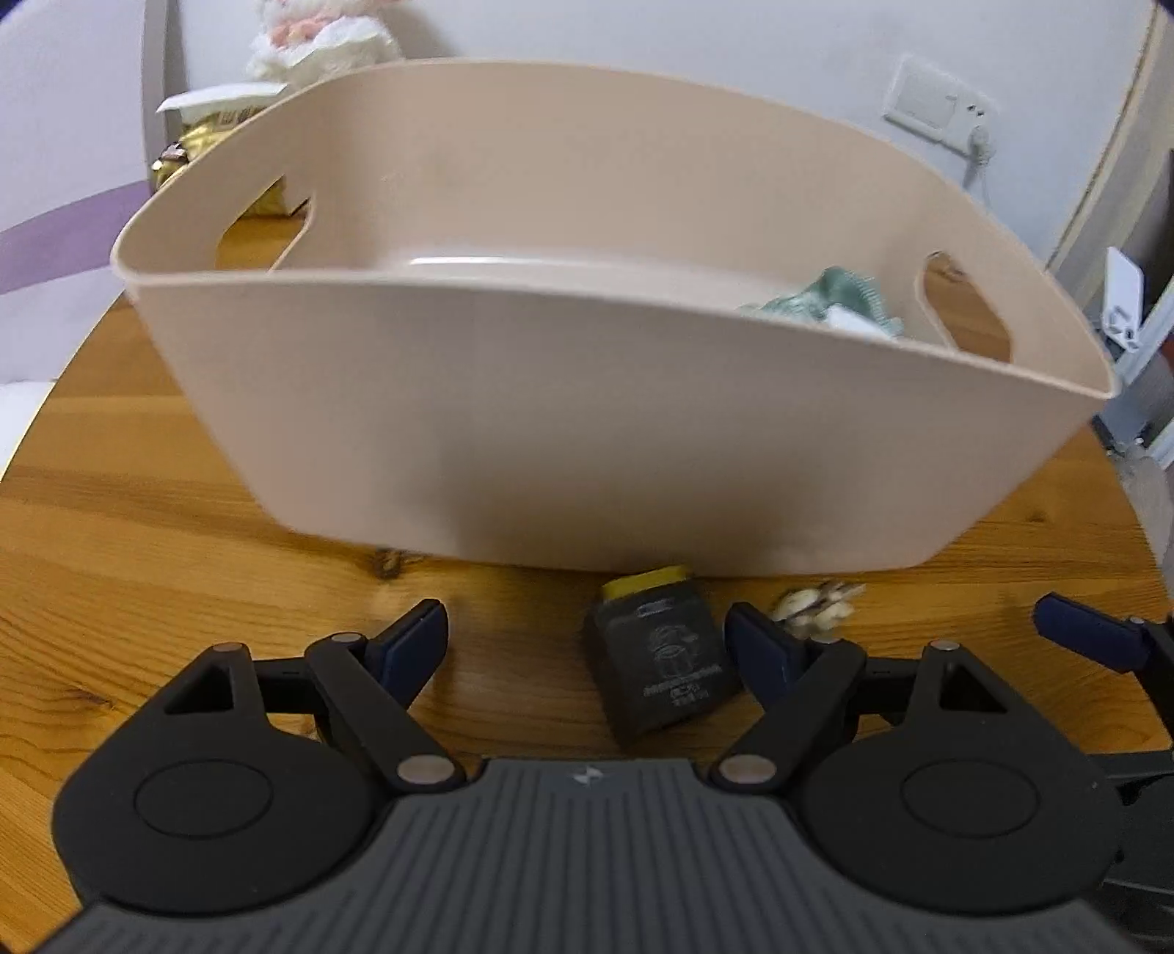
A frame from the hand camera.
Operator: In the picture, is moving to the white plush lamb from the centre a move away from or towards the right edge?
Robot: away from
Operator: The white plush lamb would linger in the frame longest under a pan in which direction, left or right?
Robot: left
